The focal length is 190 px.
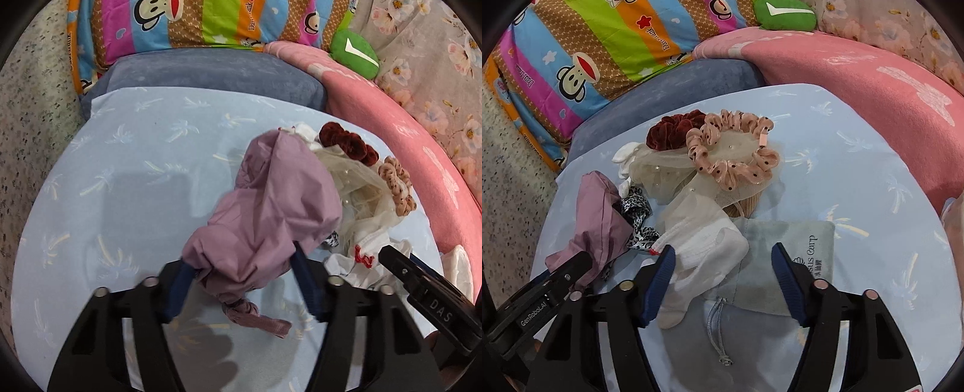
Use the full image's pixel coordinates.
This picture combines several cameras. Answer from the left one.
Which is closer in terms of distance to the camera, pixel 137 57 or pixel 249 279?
pixel 249 279

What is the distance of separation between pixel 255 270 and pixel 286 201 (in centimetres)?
4.6

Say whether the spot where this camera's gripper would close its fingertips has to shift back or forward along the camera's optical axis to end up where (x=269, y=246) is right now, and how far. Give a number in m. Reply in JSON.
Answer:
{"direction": "back", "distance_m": 0.031}

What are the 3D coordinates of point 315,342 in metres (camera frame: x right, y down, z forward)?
(0.059, 0.123, 0.113)

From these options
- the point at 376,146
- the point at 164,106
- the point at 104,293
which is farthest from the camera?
the point at 376,146

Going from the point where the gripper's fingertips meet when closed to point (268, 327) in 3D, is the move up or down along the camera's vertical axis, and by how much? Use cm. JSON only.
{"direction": "down", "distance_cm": 4.6}

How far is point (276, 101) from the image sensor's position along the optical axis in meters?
0.327

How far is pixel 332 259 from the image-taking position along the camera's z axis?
0.148 m

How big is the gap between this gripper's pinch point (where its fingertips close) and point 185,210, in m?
0.068

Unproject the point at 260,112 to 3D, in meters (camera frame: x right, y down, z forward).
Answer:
(0.025, -0.141, 0.285)

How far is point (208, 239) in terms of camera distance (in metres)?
0.099

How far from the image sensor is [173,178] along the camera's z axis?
0.181 meters

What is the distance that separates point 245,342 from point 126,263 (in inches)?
4.48

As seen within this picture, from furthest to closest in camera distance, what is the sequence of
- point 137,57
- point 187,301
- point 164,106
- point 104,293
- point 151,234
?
point 137,57 → point 164,106 → point 151,234 → point 187,301 → point 104,293

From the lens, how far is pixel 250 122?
0.262 m

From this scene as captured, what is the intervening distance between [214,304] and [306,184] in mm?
110

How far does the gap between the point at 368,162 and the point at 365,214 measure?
60 millimetres

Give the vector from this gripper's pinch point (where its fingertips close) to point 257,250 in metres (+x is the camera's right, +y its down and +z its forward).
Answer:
(0.007, -0.005, -0.029)

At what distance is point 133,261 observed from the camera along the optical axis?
127 millimetres

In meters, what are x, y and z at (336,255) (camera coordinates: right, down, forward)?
(0.084, 0.053, 0.150)

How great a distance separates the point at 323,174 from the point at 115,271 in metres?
0.181

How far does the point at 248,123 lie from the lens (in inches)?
10.20

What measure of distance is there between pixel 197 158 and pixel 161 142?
0.189 feet

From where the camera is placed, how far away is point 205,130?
235mm

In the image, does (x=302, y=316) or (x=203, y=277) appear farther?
(x=302, y=316)

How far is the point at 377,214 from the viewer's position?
0.500ft

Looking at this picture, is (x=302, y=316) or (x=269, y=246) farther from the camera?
(x=302, y=316)
